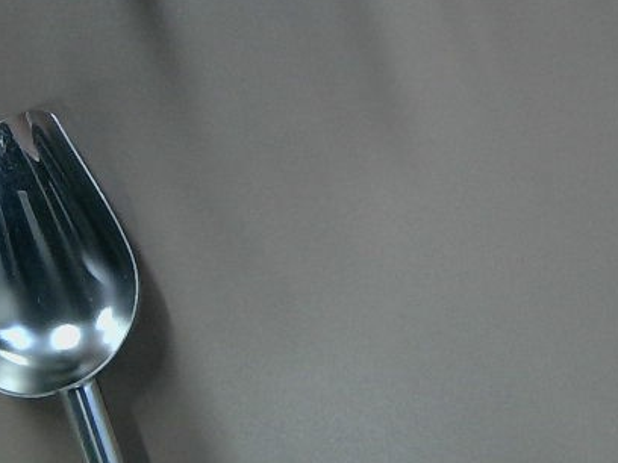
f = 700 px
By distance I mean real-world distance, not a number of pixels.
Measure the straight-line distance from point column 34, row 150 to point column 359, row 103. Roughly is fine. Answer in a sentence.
The real-world distance between point column 34, row 150 and point column 359, row 103 is approximately 0.17 m.

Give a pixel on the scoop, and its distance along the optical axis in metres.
column 31, row 279, 0.35 m

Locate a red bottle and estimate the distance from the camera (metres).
I can't spot any red bottle.

